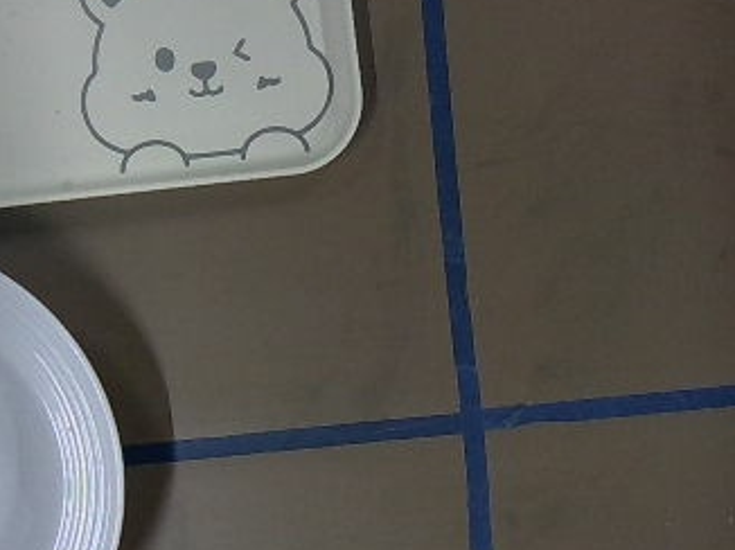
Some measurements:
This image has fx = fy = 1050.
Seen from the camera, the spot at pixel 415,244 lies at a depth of 491 mm.
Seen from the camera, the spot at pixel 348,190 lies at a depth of 491 mm.
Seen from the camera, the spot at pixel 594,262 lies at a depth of 490 mm.
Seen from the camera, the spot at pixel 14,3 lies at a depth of 489 mm.
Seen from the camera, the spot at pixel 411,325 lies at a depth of 492 mm.
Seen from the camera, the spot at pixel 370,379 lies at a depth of 492 mm.
